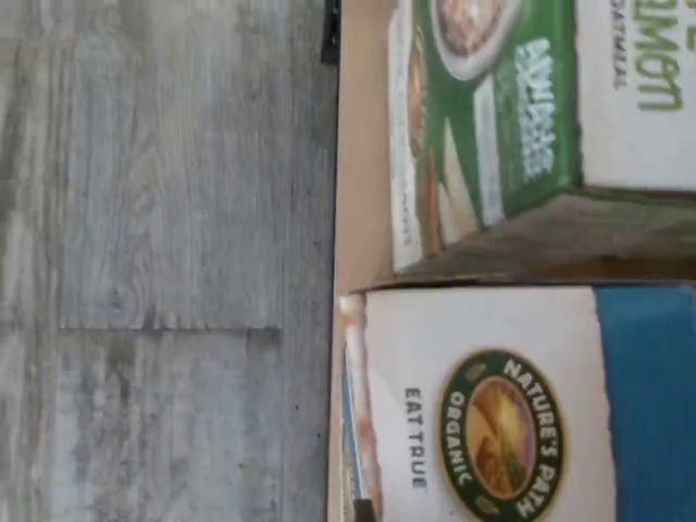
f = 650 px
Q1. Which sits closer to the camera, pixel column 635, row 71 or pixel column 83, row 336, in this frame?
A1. pixel column 635, row 71

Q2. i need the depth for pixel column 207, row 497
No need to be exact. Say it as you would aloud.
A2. fifteen inches

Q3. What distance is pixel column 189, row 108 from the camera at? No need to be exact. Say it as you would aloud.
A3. sixteen inches

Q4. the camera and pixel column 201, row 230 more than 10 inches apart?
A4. yep

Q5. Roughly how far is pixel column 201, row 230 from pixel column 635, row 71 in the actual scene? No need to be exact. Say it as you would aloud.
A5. twelve inches

